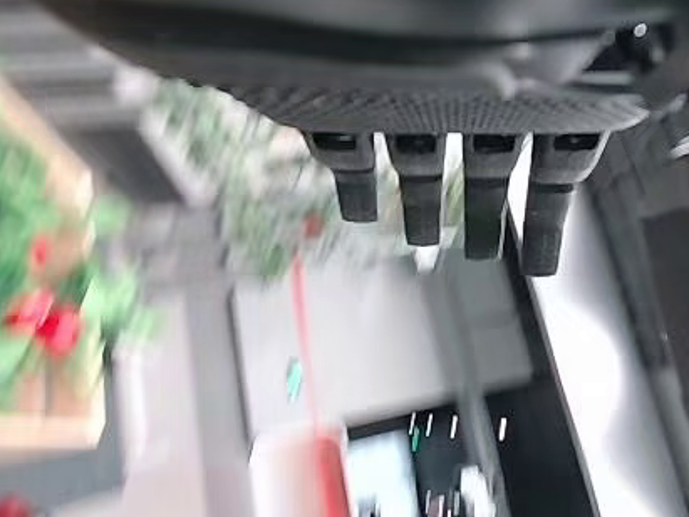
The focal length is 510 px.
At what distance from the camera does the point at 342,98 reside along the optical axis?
0.070 m

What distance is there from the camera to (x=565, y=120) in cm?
7.3

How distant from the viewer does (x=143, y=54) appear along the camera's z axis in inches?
2.35

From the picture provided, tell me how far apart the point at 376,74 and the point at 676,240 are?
1.84 inches

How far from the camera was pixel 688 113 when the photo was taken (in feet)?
0.182

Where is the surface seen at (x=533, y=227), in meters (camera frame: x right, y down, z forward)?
(0.060, -0.010, 0.157)

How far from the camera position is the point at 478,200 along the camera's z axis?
155 mm

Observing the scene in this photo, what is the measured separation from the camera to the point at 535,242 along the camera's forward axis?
0.162 metres

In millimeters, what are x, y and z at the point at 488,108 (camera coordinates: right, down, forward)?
(20, -21, 69)

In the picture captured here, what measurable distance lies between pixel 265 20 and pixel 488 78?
0.075ft

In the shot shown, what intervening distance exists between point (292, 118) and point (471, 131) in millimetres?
30

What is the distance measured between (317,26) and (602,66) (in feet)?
0.109

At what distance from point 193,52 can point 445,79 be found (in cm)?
2.6

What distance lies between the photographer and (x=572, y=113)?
6.9 centimetres

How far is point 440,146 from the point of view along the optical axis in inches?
5.30

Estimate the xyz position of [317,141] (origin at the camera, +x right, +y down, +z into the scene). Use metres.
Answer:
(-0.005, -0.025, 0.118)

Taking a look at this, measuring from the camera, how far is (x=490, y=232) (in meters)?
0.167

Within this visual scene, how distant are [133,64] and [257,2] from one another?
20 mm
